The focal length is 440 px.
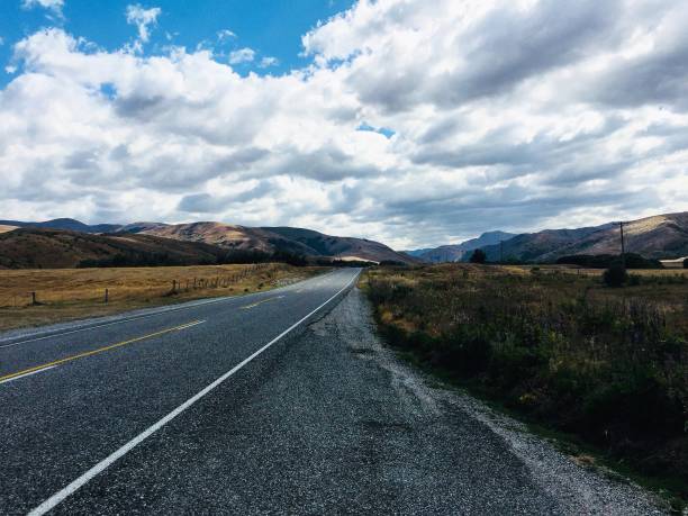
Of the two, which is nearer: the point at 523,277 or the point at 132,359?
the point at 132,359

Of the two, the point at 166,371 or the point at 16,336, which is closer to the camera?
the point at 166,371

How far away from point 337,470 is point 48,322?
20.7 meters

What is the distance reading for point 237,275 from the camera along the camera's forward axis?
61.3 metres

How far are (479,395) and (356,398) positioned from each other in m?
2.40

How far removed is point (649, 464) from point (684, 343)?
16.1ft

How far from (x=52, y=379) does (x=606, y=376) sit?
1000 centimetres

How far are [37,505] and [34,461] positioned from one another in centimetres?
110

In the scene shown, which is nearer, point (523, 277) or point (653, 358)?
point (653, 358)

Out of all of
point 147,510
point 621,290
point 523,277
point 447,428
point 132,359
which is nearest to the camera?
point 147,510

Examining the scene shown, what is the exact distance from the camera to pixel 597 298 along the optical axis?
79.6 feet

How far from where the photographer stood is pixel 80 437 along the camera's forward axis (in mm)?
5434

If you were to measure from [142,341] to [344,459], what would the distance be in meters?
10.0

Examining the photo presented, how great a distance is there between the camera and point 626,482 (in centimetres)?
464

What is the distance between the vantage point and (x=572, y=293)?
27500 millimetres

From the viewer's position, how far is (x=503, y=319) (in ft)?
42.5

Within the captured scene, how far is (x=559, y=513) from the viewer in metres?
3.94

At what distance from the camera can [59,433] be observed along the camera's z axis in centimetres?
559

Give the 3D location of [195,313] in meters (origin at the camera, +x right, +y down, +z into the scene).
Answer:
(-7.34, 2.71, 21.89)

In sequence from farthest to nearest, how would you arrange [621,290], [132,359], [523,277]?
[523,277]
[621,290]
[132,359]

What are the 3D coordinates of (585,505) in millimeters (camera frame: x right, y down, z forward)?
(2230, 2287, 4109)

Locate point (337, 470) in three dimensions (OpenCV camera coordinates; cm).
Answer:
(-6, 223, 467)

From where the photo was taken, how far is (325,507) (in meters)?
3.93
